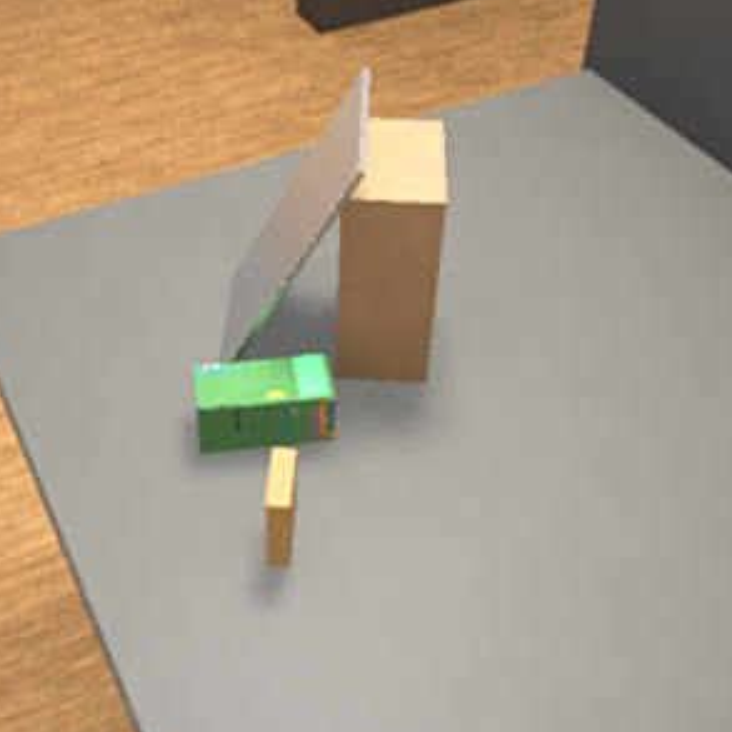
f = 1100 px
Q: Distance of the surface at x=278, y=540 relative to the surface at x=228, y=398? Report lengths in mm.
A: 121 mm
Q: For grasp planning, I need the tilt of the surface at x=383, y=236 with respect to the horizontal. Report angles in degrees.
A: 90°
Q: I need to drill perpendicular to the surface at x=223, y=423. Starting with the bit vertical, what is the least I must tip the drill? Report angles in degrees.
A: 90°
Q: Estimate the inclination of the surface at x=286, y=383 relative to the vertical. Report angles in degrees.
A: 90°
